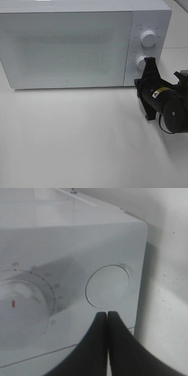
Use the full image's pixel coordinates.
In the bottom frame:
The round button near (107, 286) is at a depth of 142 mm.
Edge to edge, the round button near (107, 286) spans 35 mm.
